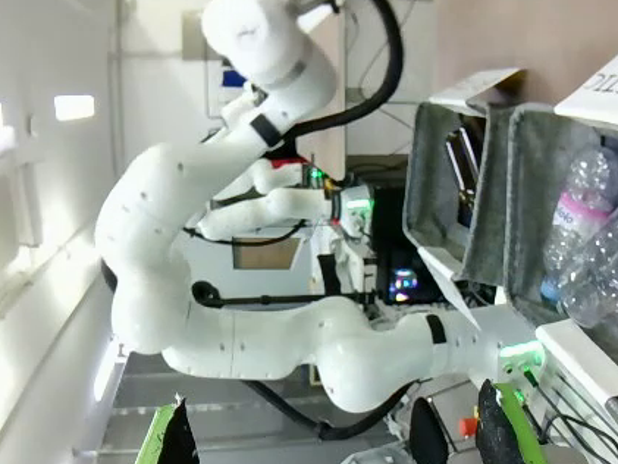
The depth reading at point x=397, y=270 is 2.06 m.
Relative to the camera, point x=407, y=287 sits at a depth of 2.09 m.
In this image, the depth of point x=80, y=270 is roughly 3.94 m.
